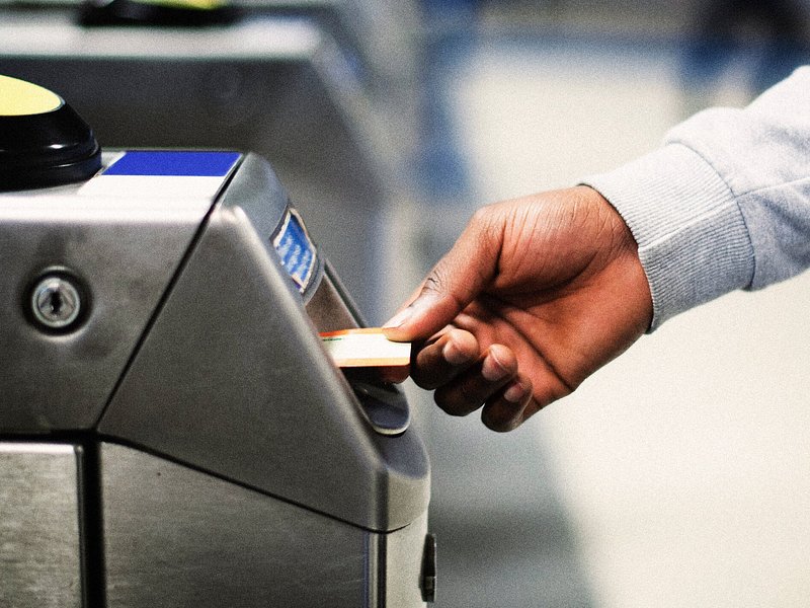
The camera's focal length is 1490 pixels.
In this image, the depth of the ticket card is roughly 65 centimetres.
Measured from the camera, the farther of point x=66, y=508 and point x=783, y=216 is point x=783, y=216.
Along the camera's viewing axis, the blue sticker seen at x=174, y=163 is 65 centimetres out.
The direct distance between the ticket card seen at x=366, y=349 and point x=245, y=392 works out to 7 centimetres.
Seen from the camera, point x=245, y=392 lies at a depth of 59 centimetres.
